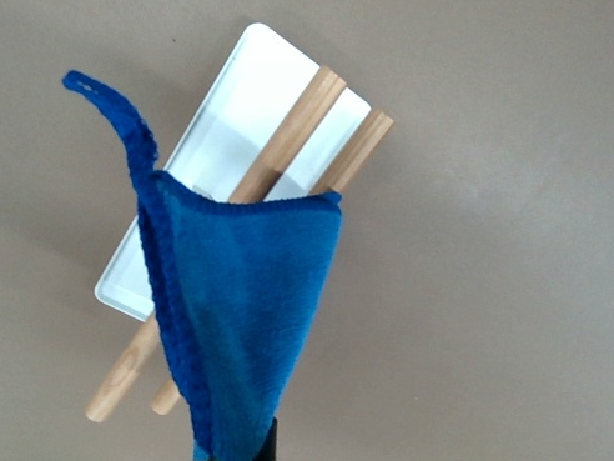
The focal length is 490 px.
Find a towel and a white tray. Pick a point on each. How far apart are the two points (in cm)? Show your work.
Towel: pixel (238, 271), depth ≈ 12.7 cm
White tray: pixel (266, 74), depth ≈ 33.1 cm
Offset in the image plane ≈ 13.9 cm
Depth offset = 33.1 - 12.7 = 20.4 cm
Straight-line distance = √(offset in the image plane² + depth offset²) = √(13.9² + 20.4²) = 24.7 cm
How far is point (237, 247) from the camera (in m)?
0.130
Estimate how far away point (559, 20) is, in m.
0.341
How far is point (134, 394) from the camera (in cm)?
44.8
